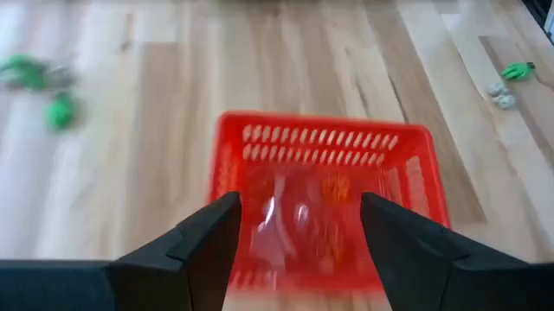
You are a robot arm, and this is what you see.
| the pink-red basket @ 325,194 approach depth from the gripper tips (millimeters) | 112 |
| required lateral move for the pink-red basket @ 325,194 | right |
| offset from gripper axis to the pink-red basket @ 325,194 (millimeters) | right 28 and down 53 |
